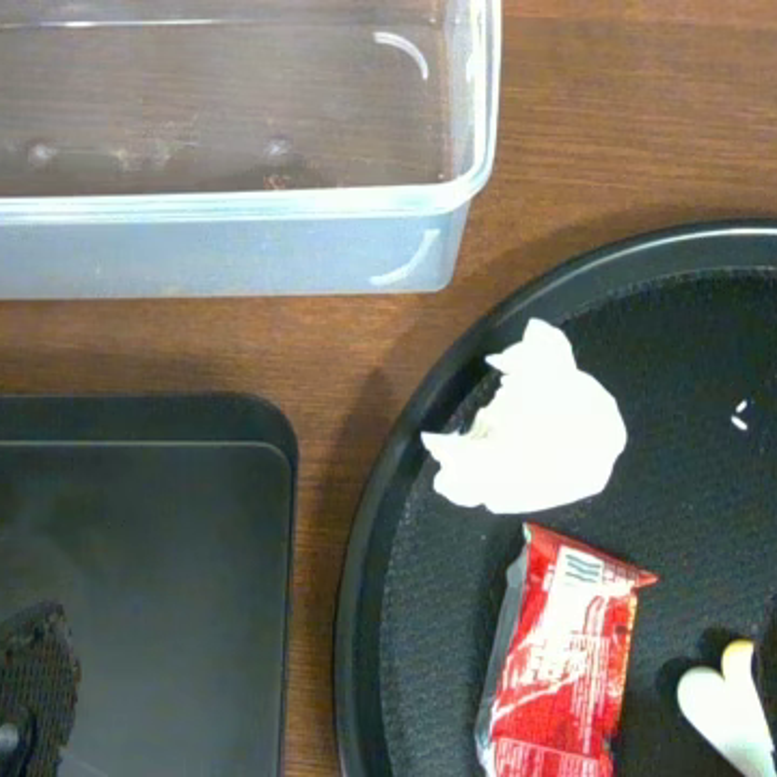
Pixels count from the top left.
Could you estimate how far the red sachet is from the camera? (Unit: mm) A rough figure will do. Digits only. 262
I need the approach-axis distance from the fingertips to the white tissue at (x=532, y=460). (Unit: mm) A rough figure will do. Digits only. 152
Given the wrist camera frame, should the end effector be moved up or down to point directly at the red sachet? down
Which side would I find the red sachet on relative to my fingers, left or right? right
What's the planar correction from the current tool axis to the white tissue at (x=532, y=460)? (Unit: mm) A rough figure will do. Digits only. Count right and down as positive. +41, +65
